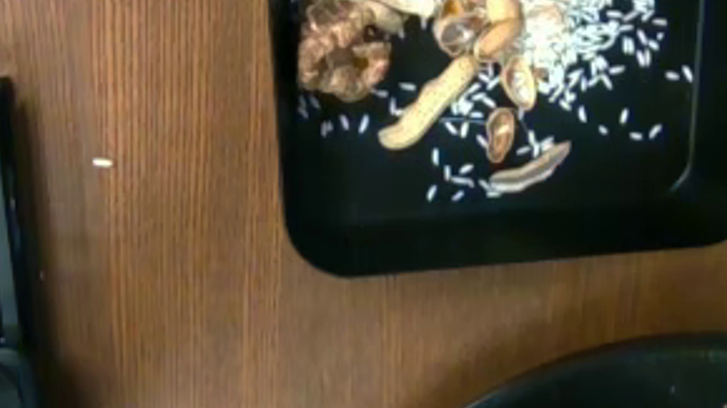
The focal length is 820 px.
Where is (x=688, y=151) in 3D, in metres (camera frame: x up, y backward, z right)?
(0.022, -0.349, 0.137)

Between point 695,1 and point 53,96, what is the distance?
0.839 ft

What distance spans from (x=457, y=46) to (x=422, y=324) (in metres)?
0.120

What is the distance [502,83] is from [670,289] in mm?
125

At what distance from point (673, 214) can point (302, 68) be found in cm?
16.9

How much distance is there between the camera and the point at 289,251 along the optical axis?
1.105 feet

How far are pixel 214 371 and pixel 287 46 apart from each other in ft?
0.465

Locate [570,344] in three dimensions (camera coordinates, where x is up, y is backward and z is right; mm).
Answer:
(-63, -368, 93)

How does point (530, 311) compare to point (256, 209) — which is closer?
point (256, 209)

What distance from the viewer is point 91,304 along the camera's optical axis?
1.086ft

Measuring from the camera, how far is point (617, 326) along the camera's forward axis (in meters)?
0.369

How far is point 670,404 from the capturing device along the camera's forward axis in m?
0.378

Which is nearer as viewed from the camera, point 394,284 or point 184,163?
point 184,163

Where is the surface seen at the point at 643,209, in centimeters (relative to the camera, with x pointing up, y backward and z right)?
(-0.2, -34.8, 11.8)

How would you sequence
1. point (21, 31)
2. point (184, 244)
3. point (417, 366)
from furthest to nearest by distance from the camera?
point (417, 366)
point (184, 244)
point (21, 31)

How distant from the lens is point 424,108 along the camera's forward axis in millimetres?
325

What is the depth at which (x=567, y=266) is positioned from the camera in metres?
0.357

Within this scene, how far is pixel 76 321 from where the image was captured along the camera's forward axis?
332mm

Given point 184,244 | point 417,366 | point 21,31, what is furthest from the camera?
point 417,366

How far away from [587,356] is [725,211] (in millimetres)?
83

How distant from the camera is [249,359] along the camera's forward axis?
0.347 metres

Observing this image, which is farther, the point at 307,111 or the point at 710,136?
the point at 710,136

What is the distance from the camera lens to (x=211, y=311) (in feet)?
1.112
